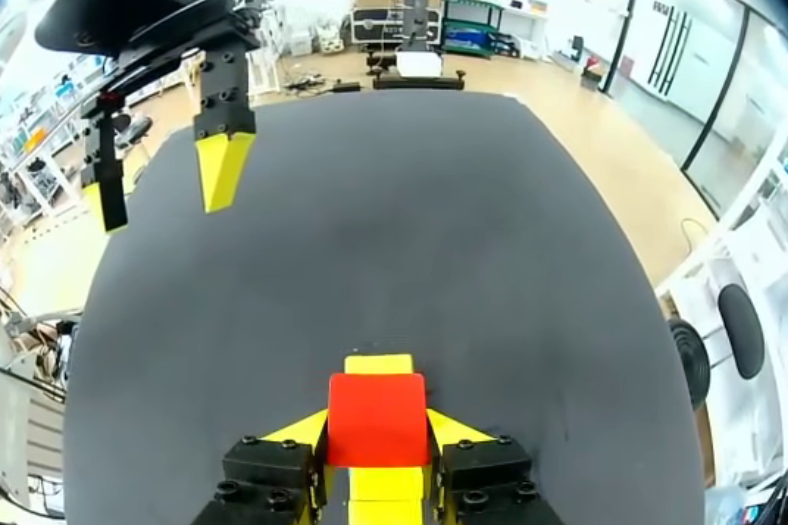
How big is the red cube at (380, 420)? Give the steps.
Real span: about 3.0 cm
Opposite edges: (328, 420), (427, 420)
Span in pixels = 427 - 328 = 99 px
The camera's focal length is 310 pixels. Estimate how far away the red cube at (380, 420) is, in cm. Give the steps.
Distance from the camera = focal length * real span / span in pixels = 310 * 3.0 / 99 = 9.4 cm
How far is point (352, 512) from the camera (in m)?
0.105
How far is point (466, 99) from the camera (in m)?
0.442
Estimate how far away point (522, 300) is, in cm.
25.3
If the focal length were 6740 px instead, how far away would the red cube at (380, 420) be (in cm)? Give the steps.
Distance from the camera = focal length * real span / span in pixels = 6740 * 3.0 / 99 = 204.2 cm
